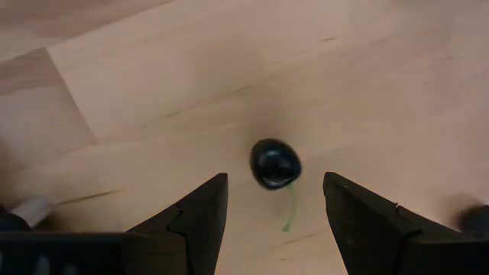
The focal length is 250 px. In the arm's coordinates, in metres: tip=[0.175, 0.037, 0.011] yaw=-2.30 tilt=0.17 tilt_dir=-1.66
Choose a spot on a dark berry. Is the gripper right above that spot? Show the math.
Dark berry: pixel (276, 162)
Where the gripper would land: (266, 177)
Offset right in the image ≈ 0.004 m
Offset up in the image ≈ 0.008 m
Image right, in the arm's axes = (cos(yaw), sin(yaw)) = (cos(-2.30), sin(-2.30)) = (-0.666, -0.746)
Image up, in the arm's axes = (-sin(yaw), cos(yaw)) = (0.746, -0.666)
Move = offset right · image right + offset up · image up = 0.004 · (-0.666, -0.746) + 0.008 · (0.746, -0.666) = (0.003, -0.008) m
Target = tip + move = (0.175, 0.037) + (0.003, -0.008) = (0.178, 0.029) m
Distance to move = √(0.003² + (-0.008)²) = 0.009 m
Lined up (within 0.02 m)? 0.009 < 0.02, so yes
